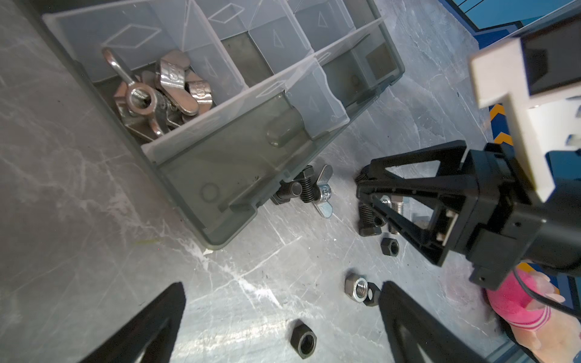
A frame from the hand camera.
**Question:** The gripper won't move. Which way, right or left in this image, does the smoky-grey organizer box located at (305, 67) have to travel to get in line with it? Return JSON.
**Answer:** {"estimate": "left"}

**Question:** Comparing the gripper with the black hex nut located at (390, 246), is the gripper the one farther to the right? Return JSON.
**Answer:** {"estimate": false}

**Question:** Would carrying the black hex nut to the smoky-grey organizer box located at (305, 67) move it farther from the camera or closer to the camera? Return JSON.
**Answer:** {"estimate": "closer"}

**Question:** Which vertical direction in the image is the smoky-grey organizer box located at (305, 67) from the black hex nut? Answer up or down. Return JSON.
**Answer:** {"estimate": "up"}

